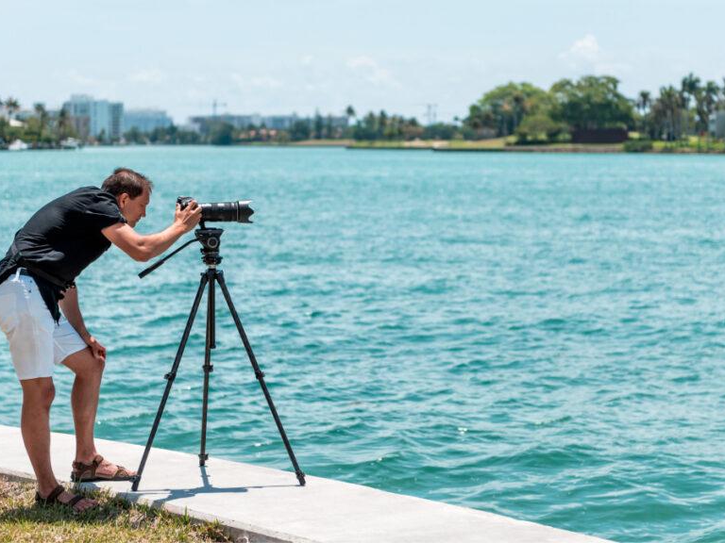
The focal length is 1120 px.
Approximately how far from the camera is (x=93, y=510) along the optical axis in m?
6.46

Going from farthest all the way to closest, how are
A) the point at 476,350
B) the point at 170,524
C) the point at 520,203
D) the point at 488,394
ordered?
the point at 520,203
the point at 476,350
the point at 488,394
the point at 170,524

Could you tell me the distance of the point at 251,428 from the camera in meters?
12.9

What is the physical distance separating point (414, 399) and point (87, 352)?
8.31m

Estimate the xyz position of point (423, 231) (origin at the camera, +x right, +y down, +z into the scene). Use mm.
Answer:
(2677, -1763, 49172)

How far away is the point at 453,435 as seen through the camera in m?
12.6

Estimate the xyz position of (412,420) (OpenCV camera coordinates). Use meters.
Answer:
(0.59, 1.79, 13.35)

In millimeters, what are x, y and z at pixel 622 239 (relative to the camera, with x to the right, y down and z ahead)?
(10502, -1277, 44999)

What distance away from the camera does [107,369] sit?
55.7 ft

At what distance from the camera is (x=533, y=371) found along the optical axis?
16.8m

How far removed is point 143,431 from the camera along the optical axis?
12988mm

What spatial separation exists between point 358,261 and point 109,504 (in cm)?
2913

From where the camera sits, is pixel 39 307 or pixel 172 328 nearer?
pixel 39 307

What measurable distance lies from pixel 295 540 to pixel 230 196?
74.7 meters

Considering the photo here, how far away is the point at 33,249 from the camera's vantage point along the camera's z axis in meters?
6.37

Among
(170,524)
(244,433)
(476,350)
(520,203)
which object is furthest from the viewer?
(520,203)

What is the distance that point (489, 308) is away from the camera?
80.3 ft

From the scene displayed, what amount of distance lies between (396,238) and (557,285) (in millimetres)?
16518

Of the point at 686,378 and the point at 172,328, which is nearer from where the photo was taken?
the point at 686,378

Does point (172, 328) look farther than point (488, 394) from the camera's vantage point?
Yes

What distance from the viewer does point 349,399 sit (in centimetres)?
1465

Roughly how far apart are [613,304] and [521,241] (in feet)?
62.7

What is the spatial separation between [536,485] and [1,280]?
611 cm
